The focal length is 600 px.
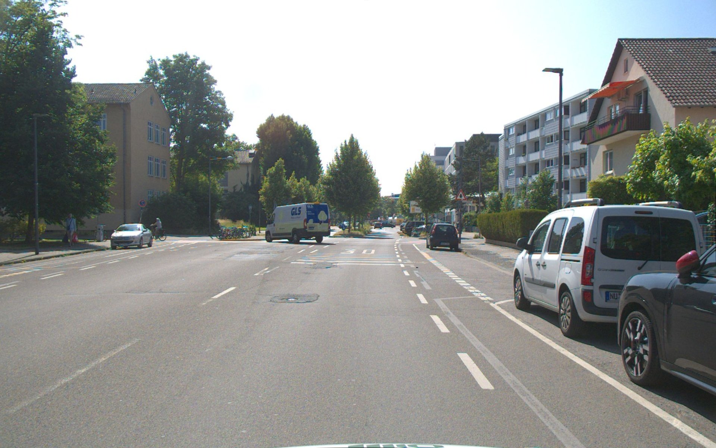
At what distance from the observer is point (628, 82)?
3391cm

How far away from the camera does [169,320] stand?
30.3 feet

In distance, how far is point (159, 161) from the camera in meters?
68.4

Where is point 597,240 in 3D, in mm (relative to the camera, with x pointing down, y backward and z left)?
(248, -7893, -3065)

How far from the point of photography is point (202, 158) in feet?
236

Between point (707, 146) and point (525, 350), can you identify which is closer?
point (525, 350)

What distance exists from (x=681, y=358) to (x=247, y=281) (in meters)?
10.9

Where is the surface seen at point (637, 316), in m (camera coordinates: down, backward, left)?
(0.91, -6.00, -2.72)

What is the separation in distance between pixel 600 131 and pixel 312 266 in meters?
24.2

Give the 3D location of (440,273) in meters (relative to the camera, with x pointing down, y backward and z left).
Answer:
(1.50, -18.04, -2.29)

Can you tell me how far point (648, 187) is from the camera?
57.2 feet

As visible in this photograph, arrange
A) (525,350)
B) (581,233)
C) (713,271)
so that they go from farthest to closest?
1. (581,233)
2. (525,350)
3. (713,271)

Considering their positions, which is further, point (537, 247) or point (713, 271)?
point (537, 247)

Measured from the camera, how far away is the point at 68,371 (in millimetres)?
6212

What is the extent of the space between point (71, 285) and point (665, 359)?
13.0m

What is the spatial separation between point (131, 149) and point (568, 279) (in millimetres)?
59255

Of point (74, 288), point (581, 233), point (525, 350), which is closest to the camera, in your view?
point (525, 350)

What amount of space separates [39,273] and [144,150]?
4914cm

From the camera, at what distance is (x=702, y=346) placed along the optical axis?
4894mm

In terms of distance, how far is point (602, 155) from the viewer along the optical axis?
131 feet

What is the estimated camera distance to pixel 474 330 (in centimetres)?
869

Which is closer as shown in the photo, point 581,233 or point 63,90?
point 581,233

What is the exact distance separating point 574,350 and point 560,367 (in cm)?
102
